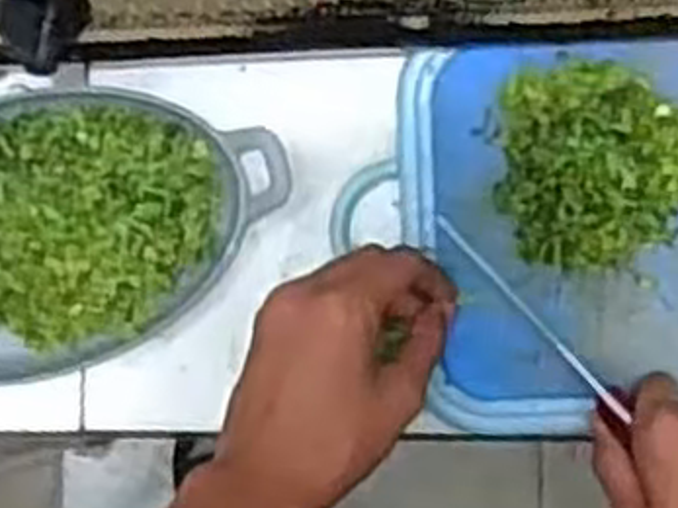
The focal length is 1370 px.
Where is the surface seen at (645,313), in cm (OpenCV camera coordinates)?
(14.6, 2.8, 64.6)

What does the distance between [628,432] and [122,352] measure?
0.828 ft

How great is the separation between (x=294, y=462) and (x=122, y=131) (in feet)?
0.679

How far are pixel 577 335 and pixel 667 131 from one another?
0.104 meters

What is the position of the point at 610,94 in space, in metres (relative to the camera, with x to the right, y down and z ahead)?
(0.127, -0.074, 0.637)

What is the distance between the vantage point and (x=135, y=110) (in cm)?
69.2

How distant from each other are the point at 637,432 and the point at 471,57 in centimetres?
19.8

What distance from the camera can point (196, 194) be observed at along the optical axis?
0.683 m

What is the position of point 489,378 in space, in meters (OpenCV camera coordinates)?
(0.073, 0.060, 0.656)

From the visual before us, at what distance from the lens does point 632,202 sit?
63.8 cm

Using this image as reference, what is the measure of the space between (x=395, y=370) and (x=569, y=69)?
0.167 meters

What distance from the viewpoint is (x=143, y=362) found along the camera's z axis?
0.690 metres

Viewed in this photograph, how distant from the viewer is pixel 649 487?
0.586 metres

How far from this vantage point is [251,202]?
684 millimetres

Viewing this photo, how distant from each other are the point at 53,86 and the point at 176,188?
0.083 m

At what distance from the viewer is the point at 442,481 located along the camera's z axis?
143.9cm

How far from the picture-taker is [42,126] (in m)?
0.686

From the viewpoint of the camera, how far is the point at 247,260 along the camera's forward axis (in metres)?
0.699
